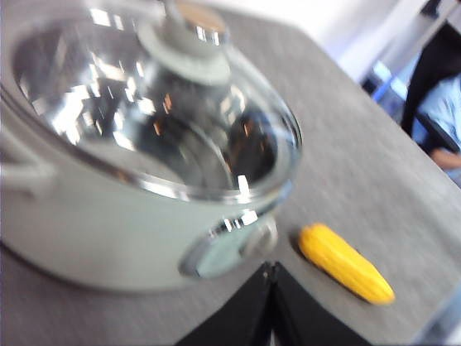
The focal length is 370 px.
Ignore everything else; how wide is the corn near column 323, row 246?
4.1 centimetres
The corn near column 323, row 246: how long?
13.6 centimetres
